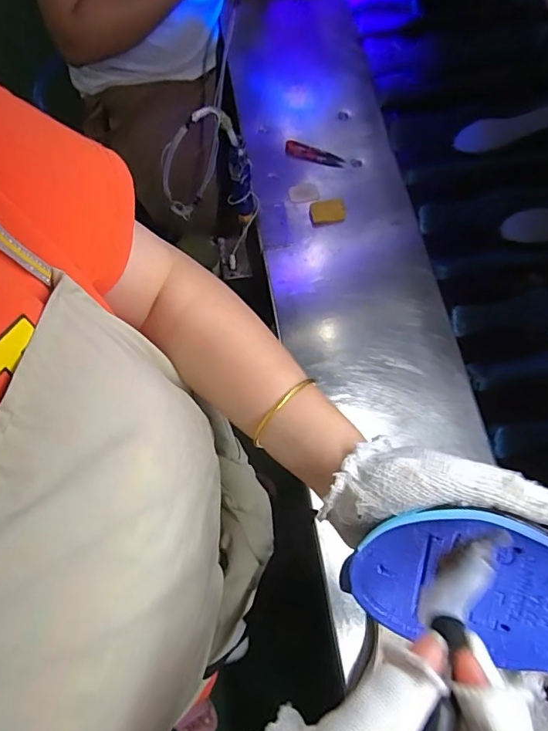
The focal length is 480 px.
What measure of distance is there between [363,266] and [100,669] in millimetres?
666

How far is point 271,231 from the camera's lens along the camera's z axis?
2.559 feet

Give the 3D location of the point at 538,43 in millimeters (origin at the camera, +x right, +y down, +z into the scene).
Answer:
(481, -585, 994)

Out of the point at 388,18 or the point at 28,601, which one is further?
the point at 388,18

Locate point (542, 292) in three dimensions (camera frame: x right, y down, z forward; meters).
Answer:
(0.402, -0.104, 0.778)

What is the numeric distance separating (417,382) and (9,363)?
1.862ft

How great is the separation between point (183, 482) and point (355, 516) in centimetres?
10.8

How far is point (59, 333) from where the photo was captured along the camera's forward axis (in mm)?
205

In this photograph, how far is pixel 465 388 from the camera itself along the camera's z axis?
66.8cm

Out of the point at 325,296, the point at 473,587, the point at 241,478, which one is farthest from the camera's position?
the point at 325,296

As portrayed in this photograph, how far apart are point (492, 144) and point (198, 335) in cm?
77.9

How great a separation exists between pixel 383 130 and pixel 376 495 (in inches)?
30.10

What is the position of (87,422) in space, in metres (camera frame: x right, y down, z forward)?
(-0.082, 0.026, 0.203)

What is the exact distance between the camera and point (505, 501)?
0.849ft

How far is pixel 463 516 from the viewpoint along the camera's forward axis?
260mm

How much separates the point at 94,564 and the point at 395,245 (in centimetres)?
69.1

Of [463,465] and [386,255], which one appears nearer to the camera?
[463,465]

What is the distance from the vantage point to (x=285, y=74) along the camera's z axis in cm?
98.9

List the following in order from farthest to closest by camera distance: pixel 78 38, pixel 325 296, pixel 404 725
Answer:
pixel 78 38
pixel 325 296
pixel 404 725

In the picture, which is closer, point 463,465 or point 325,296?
point 463,465

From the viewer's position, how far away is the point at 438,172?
0.893m

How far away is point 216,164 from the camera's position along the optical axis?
1034 millimetres

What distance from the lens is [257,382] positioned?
331mm
